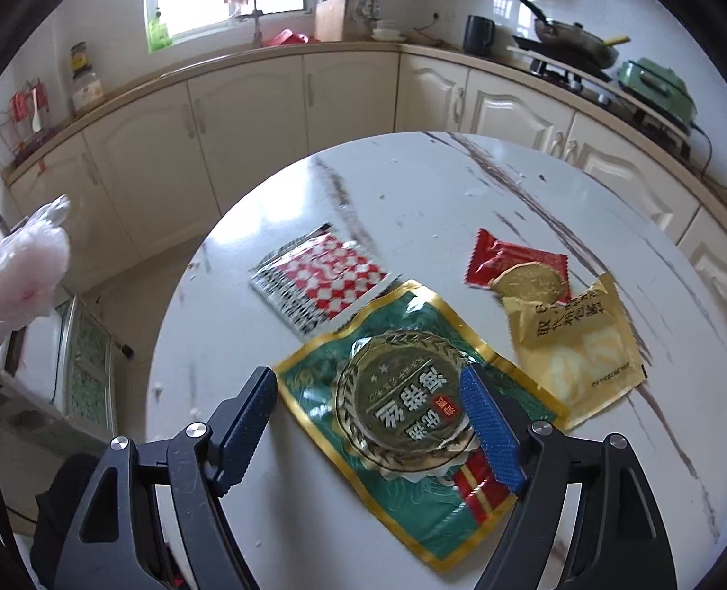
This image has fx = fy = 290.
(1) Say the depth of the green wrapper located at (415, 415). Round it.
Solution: That's 12 cm.
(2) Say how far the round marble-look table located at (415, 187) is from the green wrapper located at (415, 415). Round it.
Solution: Roughly 19 cm in a straight line.
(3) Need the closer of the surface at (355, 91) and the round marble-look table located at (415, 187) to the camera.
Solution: The round marble-look table located at (415, 187), I think.
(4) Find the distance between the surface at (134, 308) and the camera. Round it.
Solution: It's about 100 cm away.
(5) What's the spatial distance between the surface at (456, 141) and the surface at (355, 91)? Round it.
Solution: The distance is about 101 cm.
